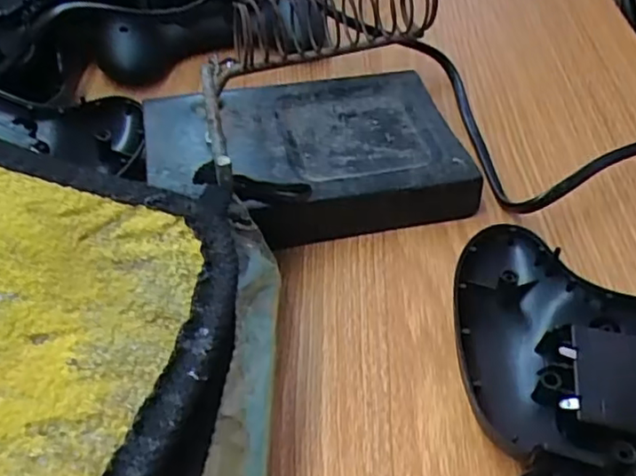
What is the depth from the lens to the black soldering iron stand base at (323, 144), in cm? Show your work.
Opposite edges: (146, 180), (462, 146)
True size parallel to the image plane ≈ 13.4 cm
Size in pixels = √((462 − 146)² + (180 − 146)²) = 318 px
Focal length ≈ 620 px
Depth = focal length × true size ÷ size in pixels = 620 × 13.4 ÷ 318 = 26.1 cm
